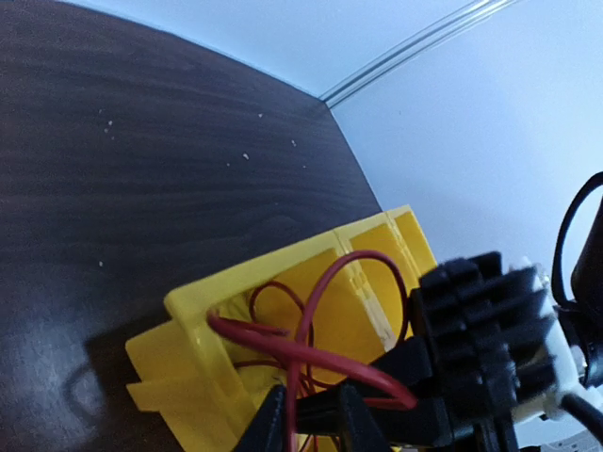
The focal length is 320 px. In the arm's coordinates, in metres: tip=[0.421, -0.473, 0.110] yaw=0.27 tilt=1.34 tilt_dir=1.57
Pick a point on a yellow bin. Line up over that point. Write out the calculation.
Yellow bin: pixel (365, 301)
Where the gripper would land: (178, 418)
Error right in the picture ≈ 0.060 m
Error up in the picture ≈ 0.073 m
Picture right, in the arm's axes = (cos(yaw), sin(yaw)) = (cos(0.27), sin(0.27)) = (0.964, 0.267)
Picture up, in the arm's axes = (-sin(yaw), cos(yaw)) = (-0.267, 0.964)
Move = error right × picture right + error up × picture up = 0.060 × (0.964, 0.267) + 0.073 × (-0.267, 0.964) = (0.038, 0.086) m
Target = tip + move = (0.421, -0.473) + (0.038, 0.086) = (0.459, -0.387) m
Distance to move = √(0.038² + 0.086²) = 0.094 m
Lined up before the move (within 0.02 m)? 0.094 ≥ 0.02, so no
